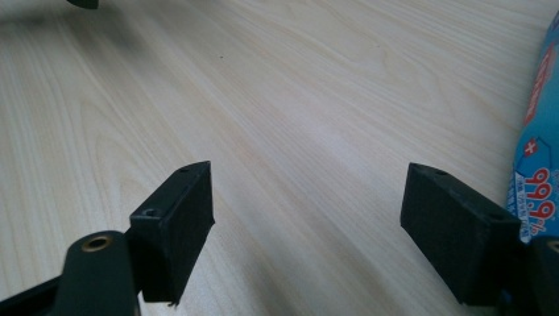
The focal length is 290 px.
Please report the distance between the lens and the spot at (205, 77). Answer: 0.199 m
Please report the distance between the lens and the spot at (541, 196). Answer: 0.109 m
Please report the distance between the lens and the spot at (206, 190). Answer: 0.091 m
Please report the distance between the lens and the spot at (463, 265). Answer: 0.070 m
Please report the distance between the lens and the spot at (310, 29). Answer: 0.220 m
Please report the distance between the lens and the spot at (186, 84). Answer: 0.197 m
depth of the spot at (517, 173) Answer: 0.125 m
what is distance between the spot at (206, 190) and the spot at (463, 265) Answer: 0.074 m
